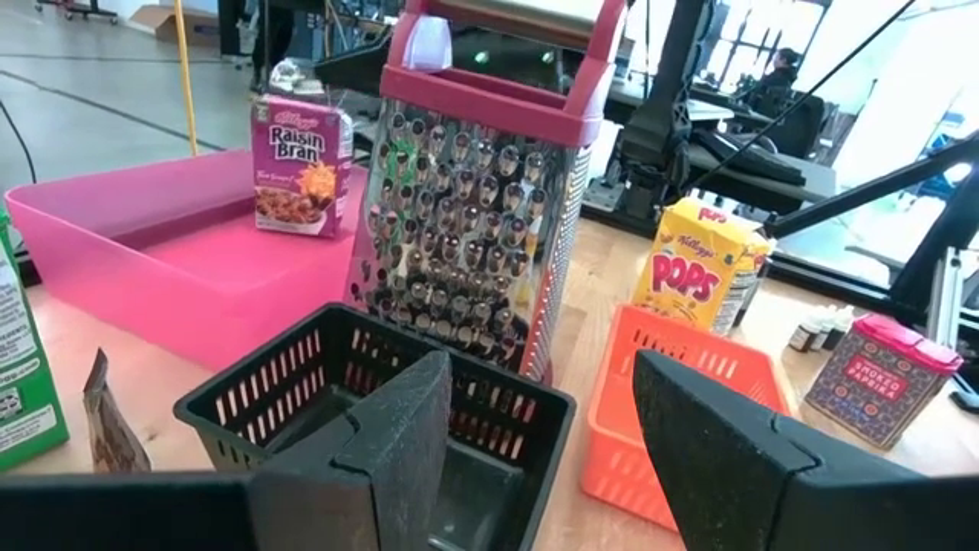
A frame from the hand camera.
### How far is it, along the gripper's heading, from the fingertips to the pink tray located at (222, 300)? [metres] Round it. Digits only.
0.15

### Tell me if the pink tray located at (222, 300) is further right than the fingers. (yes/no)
No.

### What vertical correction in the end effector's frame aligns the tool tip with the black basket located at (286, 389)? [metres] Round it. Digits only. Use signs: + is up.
-0.09

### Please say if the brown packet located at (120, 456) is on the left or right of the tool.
left

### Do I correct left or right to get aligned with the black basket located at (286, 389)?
left

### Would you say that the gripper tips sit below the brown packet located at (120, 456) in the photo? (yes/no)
No.

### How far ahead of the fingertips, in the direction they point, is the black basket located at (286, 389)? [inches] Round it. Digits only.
5

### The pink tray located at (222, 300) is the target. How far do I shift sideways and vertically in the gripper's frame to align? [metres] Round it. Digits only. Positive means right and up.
-0.16, -0.04

